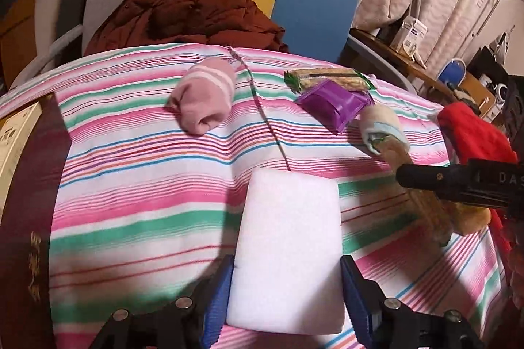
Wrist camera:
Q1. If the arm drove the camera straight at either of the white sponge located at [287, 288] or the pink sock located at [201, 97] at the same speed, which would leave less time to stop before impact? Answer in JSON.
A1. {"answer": "the white sponge"}

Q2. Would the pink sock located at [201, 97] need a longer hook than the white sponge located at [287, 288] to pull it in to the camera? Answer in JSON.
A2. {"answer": "yes"}

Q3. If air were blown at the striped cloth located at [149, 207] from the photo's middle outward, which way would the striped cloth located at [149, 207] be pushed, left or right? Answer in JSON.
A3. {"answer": "left"}

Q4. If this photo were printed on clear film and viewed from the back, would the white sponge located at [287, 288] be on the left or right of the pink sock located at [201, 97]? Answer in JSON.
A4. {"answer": "left"}

